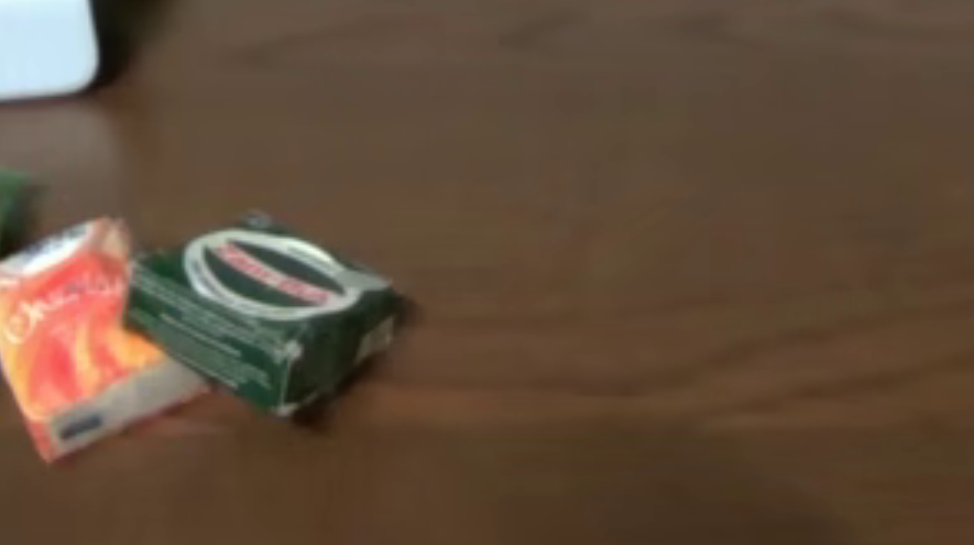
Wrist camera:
Question: Looking at the dark green Zam-Buk ointment box at 252,305, how wide is it in m?
Answer: 0.07

Question: how far away is the dark green Zam-Buk ointment box at 252,305 from the camera in this shot
Measure in m.
Answer: 0.31

